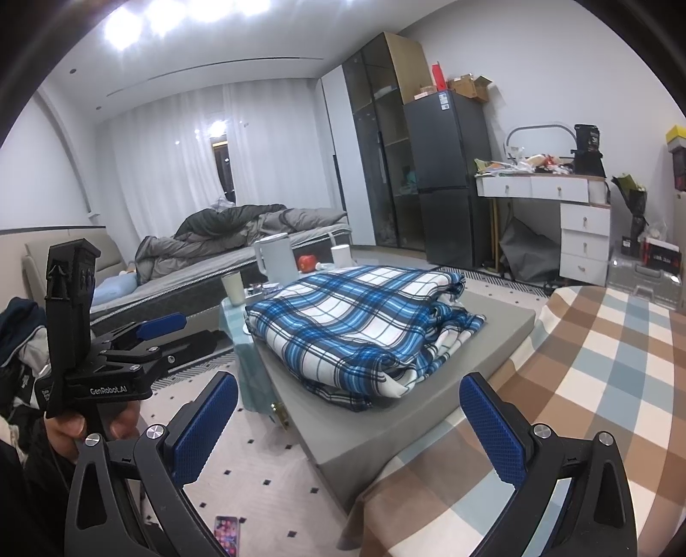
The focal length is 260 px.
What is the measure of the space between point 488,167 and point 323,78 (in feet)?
6.643

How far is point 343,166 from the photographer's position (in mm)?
2409

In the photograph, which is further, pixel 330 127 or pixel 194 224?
pixel 330 127

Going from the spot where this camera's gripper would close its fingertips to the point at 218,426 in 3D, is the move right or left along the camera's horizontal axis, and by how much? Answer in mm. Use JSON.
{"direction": "left", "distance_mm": 52}

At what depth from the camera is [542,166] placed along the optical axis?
1.110 metres

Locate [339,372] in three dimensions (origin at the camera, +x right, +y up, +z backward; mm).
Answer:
(-8, -63, -210)

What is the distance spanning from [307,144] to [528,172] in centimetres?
216.8

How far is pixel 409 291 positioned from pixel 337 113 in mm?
2623

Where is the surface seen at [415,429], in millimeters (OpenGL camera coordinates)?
(59, -121, -212)

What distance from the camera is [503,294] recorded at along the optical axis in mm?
1345

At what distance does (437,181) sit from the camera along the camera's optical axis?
162.4 centimetres

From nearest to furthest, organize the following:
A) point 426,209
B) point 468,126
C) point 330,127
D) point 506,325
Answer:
point 506,325
point 468,126
point 426,209
point 330,127

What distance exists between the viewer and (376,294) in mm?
308

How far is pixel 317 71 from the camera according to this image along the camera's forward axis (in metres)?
2.059

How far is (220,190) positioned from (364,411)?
2.619 m

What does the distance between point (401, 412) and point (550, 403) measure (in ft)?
0.566

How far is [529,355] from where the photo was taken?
28.3 centimetres

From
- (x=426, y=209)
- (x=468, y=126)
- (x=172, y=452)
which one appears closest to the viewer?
(x=172, y=452)

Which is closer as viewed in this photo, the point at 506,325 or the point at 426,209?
the point at 506,325

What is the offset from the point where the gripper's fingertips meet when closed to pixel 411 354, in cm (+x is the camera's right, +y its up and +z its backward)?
(5.4, -1.6, -9.8)

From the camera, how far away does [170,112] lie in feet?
5.554

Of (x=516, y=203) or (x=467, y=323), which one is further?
(x=516, y=203)

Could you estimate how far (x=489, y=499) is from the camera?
13.8cm

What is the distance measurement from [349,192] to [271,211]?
3.591 feet

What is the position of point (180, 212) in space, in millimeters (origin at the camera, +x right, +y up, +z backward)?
(-1641, 805, -2074)

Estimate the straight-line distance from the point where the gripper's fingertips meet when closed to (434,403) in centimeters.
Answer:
13.2

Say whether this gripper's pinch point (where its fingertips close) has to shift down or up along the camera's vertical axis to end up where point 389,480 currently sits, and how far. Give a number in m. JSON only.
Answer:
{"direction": "down", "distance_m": 0.120}
